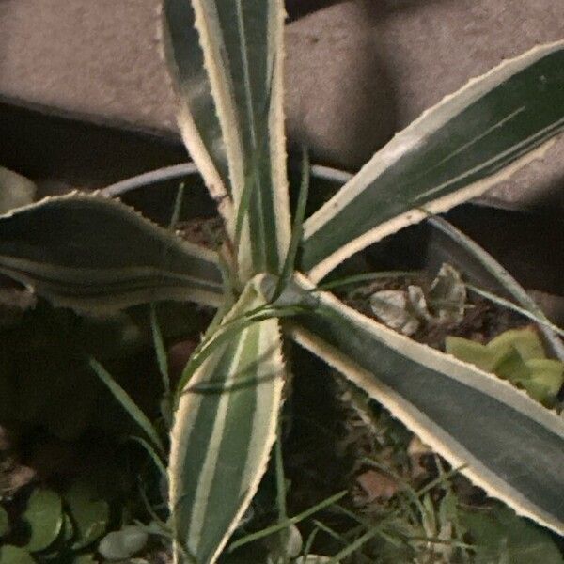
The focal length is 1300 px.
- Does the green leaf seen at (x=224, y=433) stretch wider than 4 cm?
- yes
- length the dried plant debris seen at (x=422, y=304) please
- approx. 6.9 cm
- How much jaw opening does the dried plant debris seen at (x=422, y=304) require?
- approx. 2.9 cm
